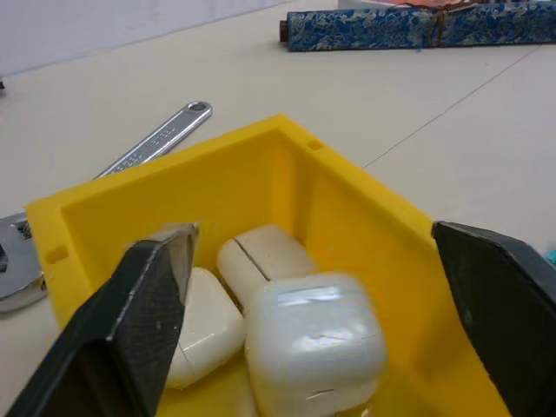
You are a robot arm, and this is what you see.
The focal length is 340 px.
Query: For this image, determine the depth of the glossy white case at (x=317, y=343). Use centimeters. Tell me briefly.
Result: 12.4 cm.
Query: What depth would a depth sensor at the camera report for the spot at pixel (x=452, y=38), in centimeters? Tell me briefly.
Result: Depth: 47.7 cm.
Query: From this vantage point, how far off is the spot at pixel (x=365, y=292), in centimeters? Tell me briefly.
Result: Roughly 14.5 cm.
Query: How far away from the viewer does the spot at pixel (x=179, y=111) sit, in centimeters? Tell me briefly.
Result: 33.5 cm.
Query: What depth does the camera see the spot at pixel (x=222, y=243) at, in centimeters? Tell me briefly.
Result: Depth: 19.1 cm.
